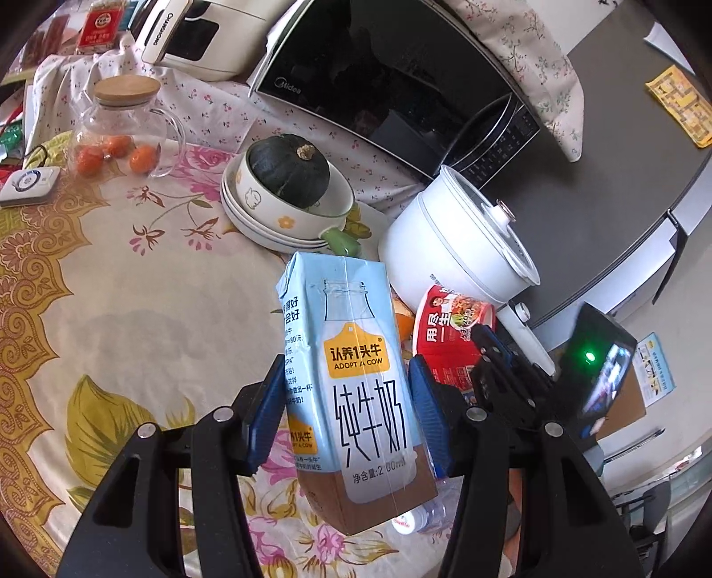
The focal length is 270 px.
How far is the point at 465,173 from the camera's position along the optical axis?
447 millimetres

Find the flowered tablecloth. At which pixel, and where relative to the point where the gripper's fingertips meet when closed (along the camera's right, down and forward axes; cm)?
(155, 303), offset (-17.4, -2.7, 7.1)

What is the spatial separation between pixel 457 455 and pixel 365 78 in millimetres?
422

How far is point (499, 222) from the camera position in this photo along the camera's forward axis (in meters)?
0.354

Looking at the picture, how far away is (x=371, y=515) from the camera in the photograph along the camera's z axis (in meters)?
0.077

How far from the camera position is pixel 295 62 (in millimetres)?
260

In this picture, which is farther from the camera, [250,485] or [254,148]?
[254,148]

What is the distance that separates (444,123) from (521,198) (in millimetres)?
334

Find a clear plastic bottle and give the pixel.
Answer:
[427, 511]

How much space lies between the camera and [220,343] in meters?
0.222

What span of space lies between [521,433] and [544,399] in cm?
8.3

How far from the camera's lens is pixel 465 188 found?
0.382 meters

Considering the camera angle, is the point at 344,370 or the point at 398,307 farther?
the point at 398,307

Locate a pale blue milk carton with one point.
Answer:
(360, 391)

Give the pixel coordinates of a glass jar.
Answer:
[120, 128]

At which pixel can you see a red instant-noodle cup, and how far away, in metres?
[445,338], 0.276 metres

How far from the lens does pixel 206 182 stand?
31.3 cm

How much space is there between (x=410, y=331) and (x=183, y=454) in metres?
0.303

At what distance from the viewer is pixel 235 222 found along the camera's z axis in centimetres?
28.5

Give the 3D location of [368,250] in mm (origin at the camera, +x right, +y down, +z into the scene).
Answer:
(29, -69, 436)

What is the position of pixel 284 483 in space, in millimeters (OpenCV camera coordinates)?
(-54, 155, 181)
